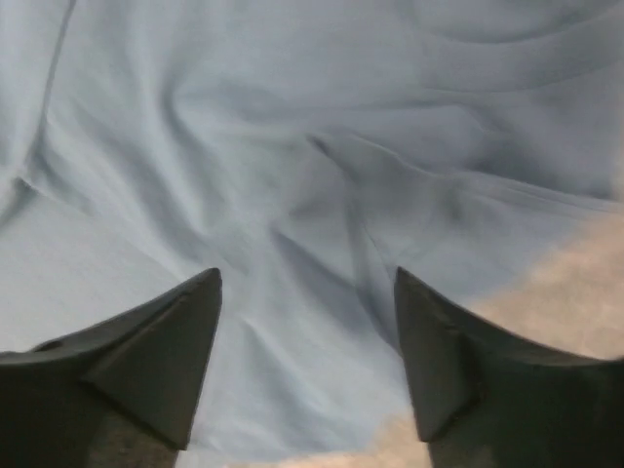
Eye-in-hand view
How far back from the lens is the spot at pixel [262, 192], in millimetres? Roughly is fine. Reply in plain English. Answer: 206mm from the camera.
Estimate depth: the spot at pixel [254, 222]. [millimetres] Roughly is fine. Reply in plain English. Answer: It's 212mm away.
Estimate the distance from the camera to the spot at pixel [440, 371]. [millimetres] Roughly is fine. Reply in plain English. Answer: Looks like 92mm.
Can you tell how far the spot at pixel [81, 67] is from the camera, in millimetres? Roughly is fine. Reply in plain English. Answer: 192mm.
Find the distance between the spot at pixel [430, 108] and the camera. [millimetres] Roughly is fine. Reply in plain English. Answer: I'd say 187mm.
